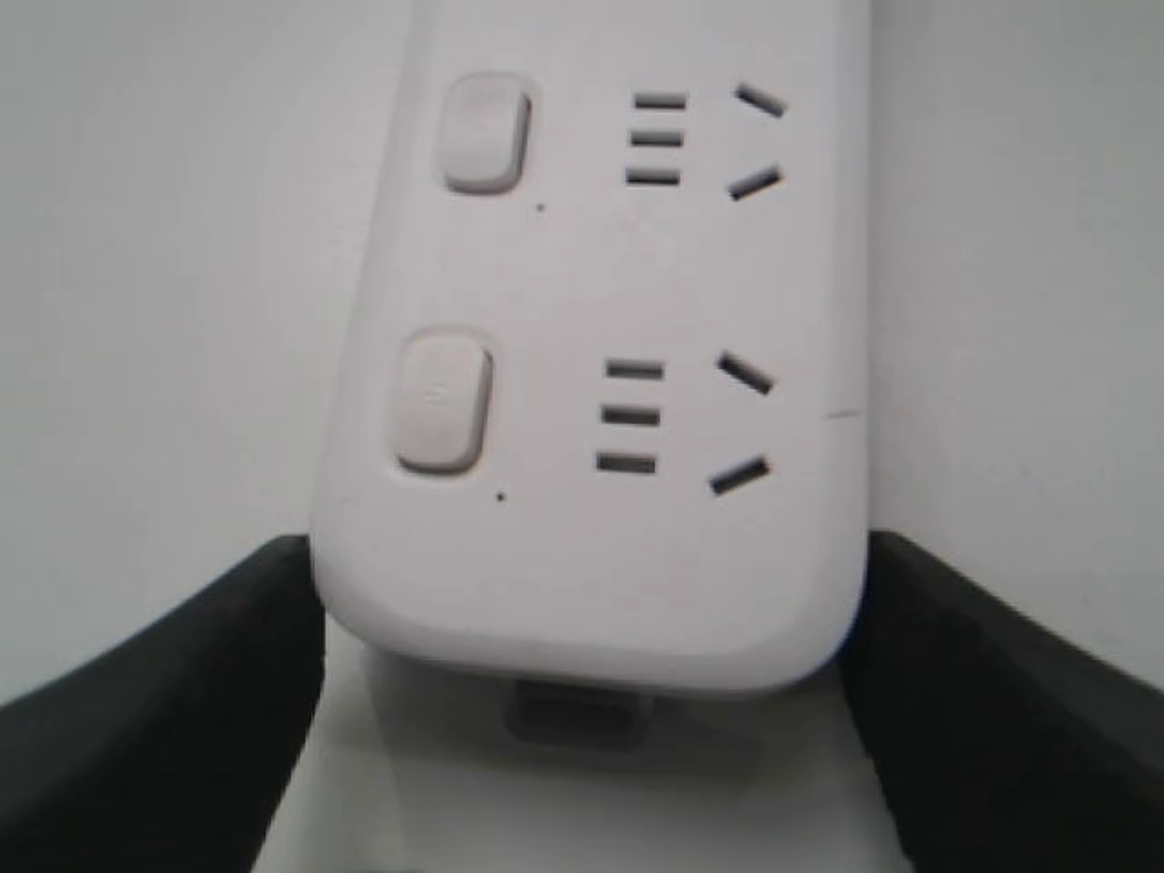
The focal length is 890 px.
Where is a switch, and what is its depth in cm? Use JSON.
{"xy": [486, 104], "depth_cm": 13.4}
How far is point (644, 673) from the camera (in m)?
0.105
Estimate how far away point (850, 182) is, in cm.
12.4
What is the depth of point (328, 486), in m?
0.117
